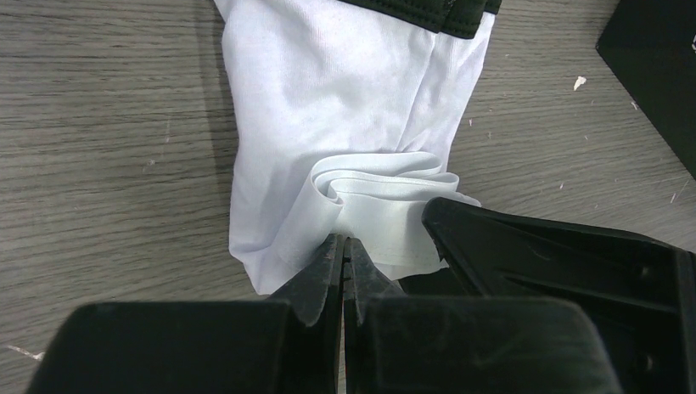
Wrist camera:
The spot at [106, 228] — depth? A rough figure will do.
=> 12cm
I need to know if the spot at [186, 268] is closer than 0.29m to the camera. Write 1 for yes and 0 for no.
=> 1
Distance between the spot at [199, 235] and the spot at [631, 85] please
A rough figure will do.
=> 26cm
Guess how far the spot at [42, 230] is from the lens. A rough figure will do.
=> 12cm
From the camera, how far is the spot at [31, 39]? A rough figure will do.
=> 10cm
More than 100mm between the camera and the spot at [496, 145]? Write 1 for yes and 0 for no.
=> 1
